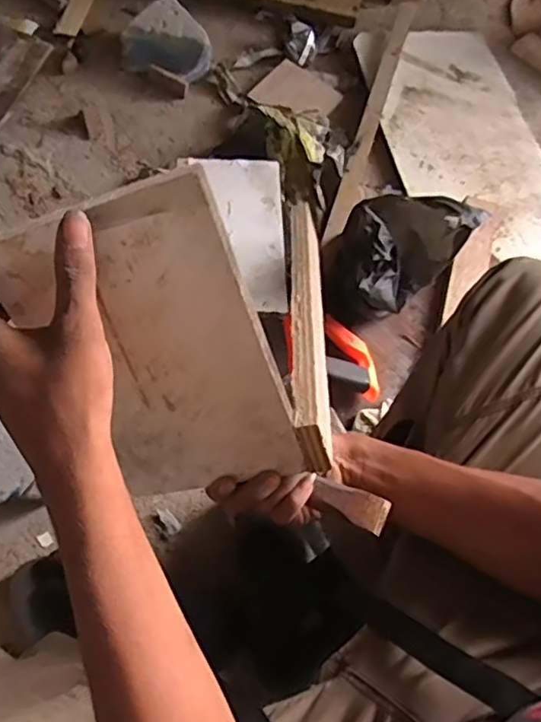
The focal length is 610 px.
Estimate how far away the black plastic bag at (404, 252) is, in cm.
81.7
